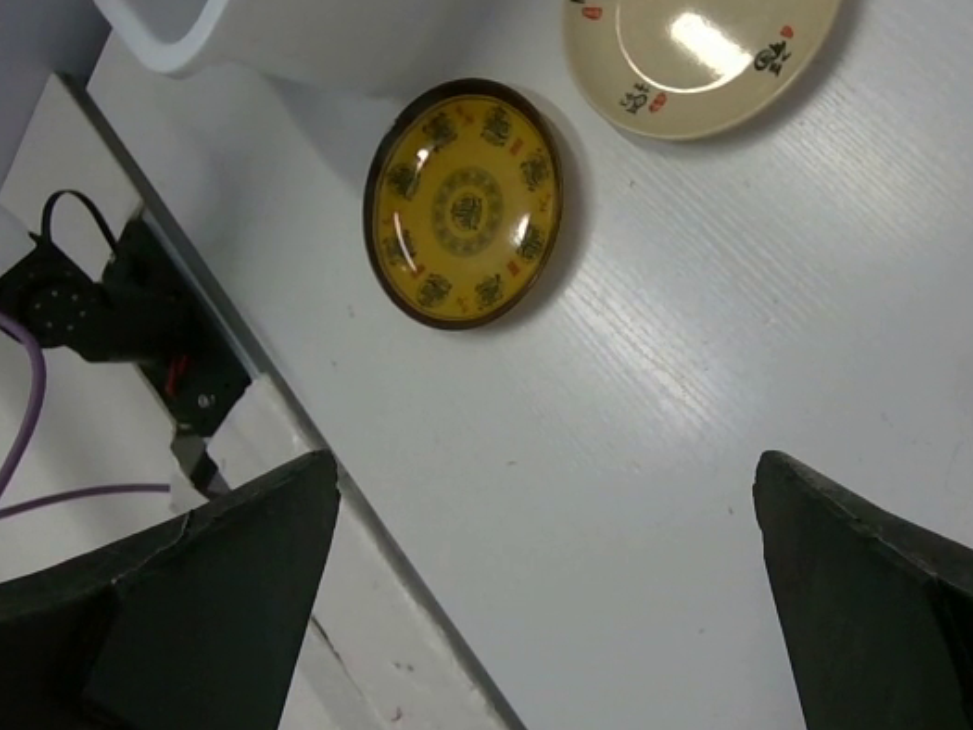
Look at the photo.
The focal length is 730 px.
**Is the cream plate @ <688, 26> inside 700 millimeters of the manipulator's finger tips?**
Yep

